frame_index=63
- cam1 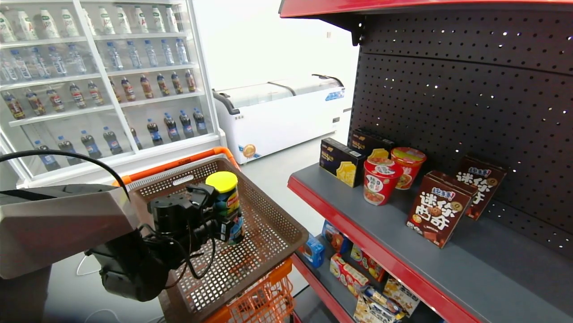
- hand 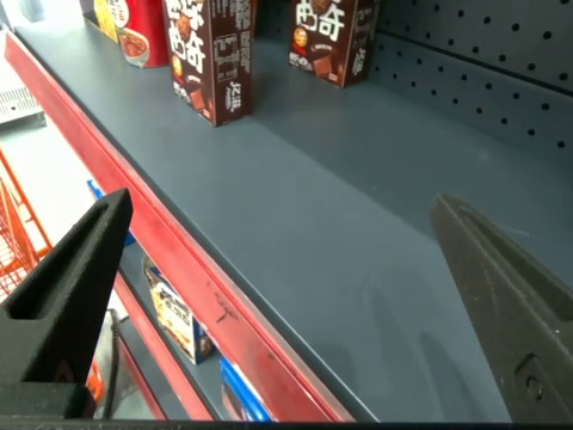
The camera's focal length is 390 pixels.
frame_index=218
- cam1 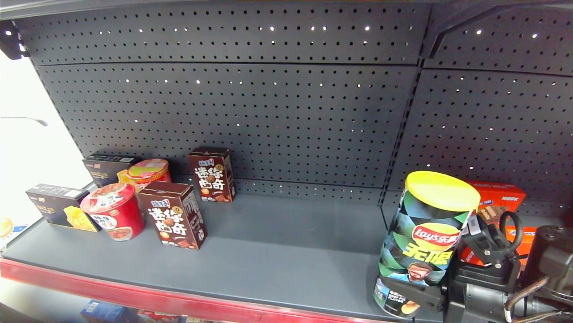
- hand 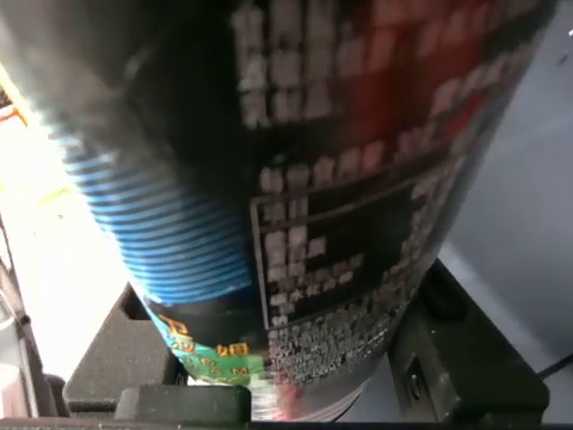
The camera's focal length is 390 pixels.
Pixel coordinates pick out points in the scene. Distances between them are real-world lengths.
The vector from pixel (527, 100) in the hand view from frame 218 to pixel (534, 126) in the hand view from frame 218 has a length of 31 millimetres.
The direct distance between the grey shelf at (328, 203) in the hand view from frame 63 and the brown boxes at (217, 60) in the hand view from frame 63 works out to 155 millimetres.
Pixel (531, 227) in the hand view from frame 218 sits 252 millimetres from the camera.
